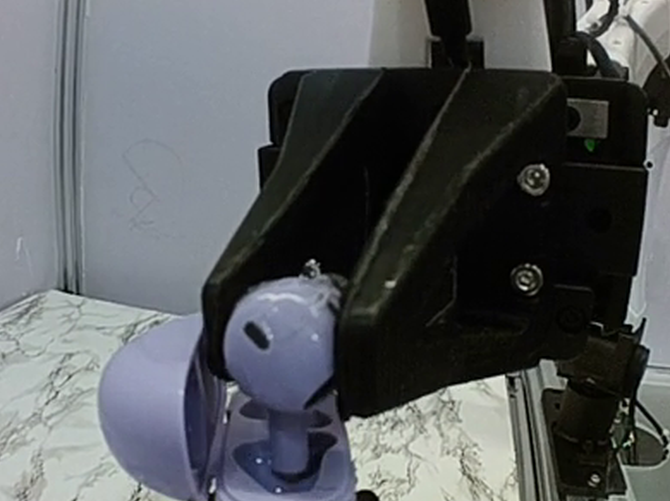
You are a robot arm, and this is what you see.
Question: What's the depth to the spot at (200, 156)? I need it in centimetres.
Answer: I'd estimate 82 cm.

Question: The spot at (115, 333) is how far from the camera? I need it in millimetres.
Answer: Its depth is about 733 mm.

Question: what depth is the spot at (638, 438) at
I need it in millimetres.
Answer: Its depth is about 564 mm.

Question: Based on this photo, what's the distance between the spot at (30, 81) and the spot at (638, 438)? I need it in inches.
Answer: ~37 in

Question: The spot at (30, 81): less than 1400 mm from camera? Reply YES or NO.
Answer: YES

